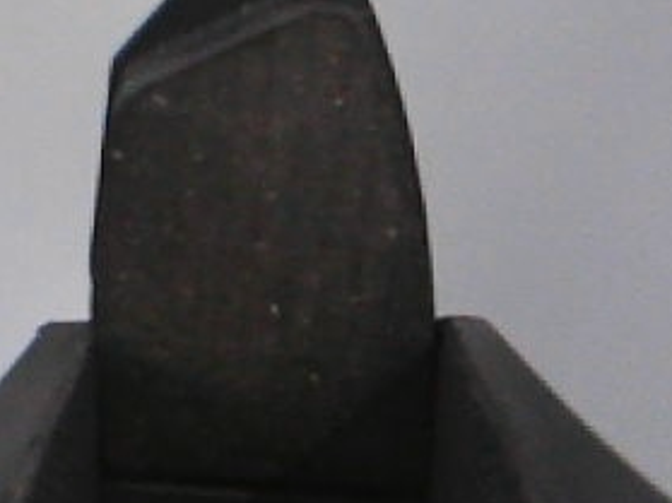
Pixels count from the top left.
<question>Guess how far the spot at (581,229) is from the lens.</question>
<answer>The spot at (581,229) lies at roughly 1655 millimeters from the camera.</answer>
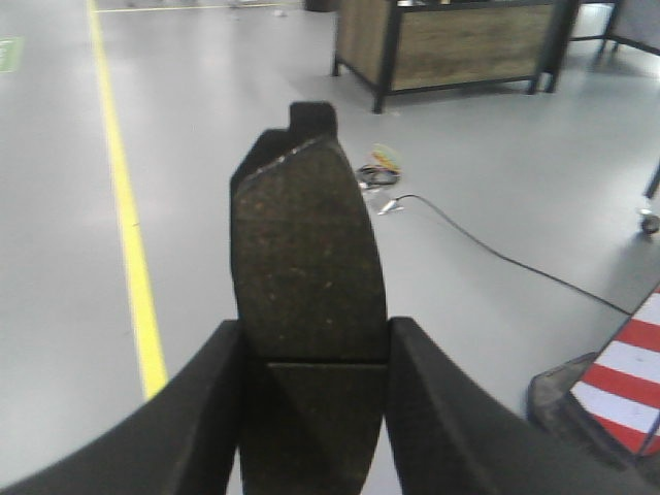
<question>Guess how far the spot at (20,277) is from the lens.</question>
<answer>The spot at (20,277) lies at roughly 1608 millimeters from the camera.</answer>
